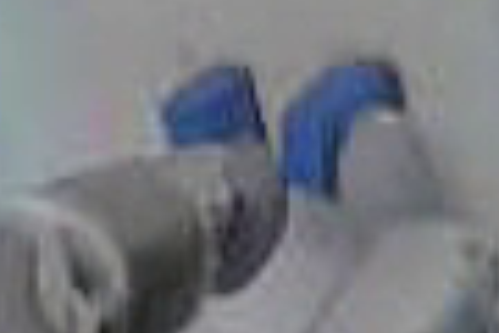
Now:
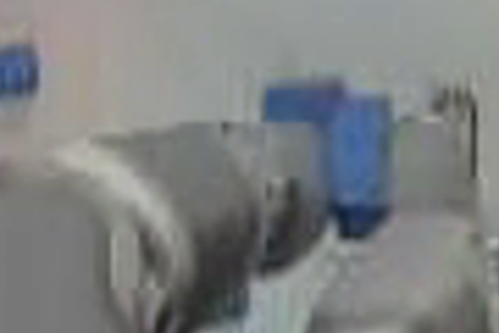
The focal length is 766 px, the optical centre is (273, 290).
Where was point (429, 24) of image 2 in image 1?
out of view
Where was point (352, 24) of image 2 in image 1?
out of view
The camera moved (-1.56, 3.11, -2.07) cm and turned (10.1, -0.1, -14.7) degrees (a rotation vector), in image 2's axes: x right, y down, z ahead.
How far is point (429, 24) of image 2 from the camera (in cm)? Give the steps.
Match in image 1: out of view, so can't triangulate
Depth ≈ 16.9 cm
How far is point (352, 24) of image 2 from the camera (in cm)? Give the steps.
Match in image 1: out of view, so can't triangulate
Depth ≈ 18.4 cm
